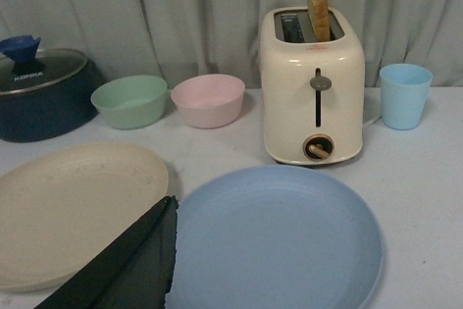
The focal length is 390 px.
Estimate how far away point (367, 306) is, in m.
0.352
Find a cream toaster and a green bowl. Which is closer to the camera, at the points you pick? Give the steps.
Cream toaster: pixel (313, 78), depth ~ 44.5 cm
Green bowl: pixel (128, 95), depth ~ 66.7 cm
Compare the depths: 44.5 < 66.7
Closer: cream toaster
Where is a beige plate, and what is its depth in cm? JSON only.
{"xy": [47, 216], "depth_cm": 44.9}
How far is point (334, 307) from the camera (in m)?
0.342
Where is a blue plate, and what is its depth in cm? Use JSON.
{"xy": [281, 258], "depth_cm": 39.2}
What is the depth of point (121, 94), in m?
0.662
